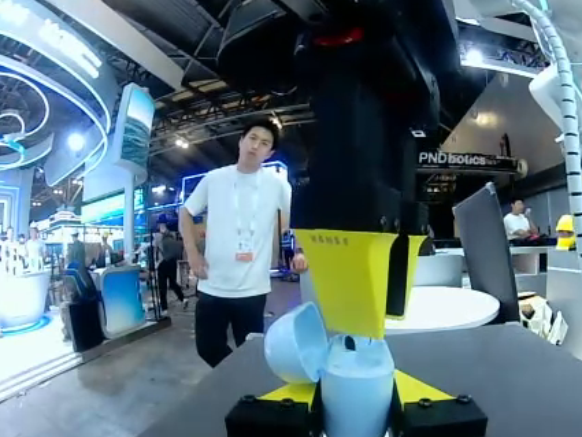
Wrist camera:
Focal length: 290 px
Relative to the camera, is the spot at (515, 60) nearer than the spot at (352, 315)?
no

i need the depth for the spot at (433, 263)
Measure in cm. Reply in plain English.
The depth is 128.6 centimeters.

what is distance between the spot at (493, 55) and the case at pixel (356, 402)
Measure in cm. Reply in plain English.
Around 397.2 centimeters.

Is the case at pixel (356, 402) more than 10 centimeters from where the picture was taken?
no

